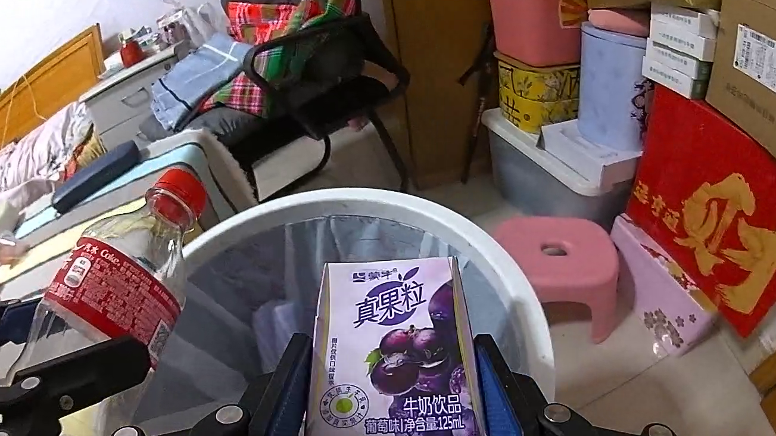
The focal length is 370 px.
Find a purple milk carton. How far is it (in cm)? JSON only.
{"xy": [395, 380], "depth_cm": 9.9}
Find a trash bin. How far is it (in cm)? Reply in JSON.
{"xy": [272, 259], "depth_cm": 25.4}
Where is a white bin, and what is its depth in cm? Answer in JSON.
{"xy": [540, 184], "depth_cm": 79.3}
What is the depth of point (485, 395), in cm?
9.4
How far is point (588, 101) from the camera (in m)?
0.641
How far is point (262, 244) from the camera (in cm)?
24.5
